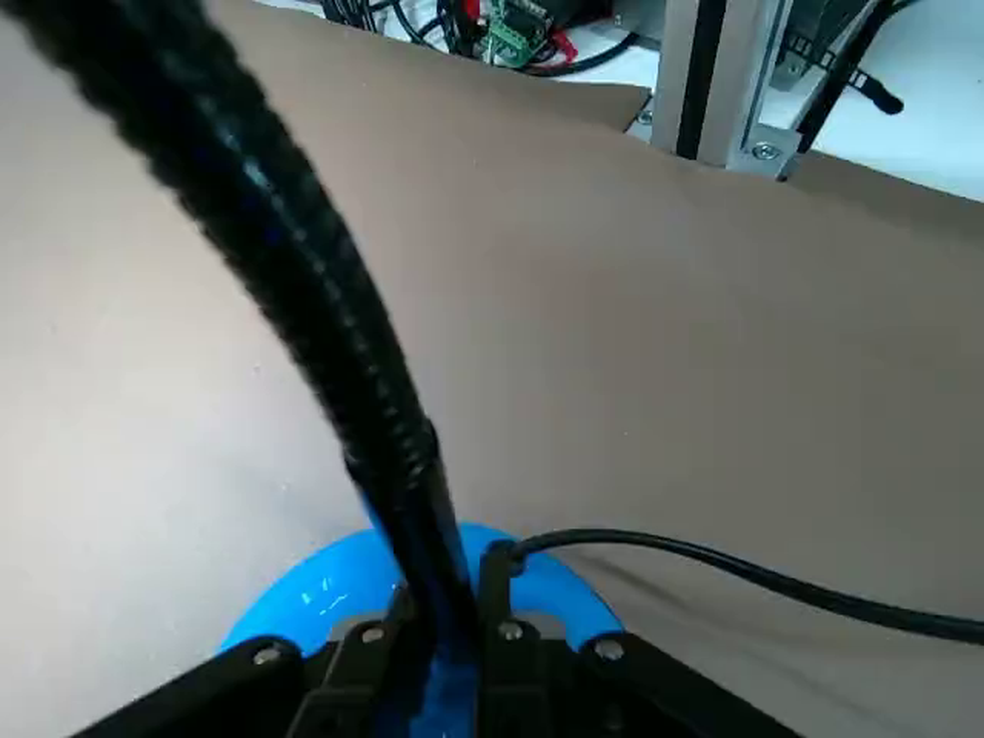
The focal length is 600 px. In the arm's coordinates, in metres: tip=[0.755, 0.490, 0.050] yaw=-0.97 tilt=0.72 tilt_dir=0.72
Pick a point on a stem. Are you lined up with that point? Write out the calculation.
Stem: pixel (279, 277)
Where the gripper would land if it went straight down: (461, 580)
Gap right in the image ≈ 0.005 m (as if seen from straight overhead; perspective puts the point's pixel left of the landing spot)
Gap up in the image ≈ -0.006 m (as if seen from straight overhead; perspective puts the point's pixel above the landing spot)
Image right, in the arm's axes = (cos(yaw), sin(yaw)) = (cos(-0.97), sin(-0.97)) = (0.565, -0.825)
Image up, in the arm's axes = (-sin(yaw), cos(yaw)) = (0.825, 0.565)
Move = gap right · image right + gap up · image up = 0.005 · (0.565, -0.825) + (-0.006) · (0.825, 0.565) = (-0.002, -0.008) m
Target = tip + move = (0.755, 0.490) + (-0.002, -0.008) = (0.753, 0.482) m
Length of the move = √((-0.002)² + (-0.008)²) = 0.008 m
Lined up (within 0.02 m)? 0.008 < 0.02, so yes
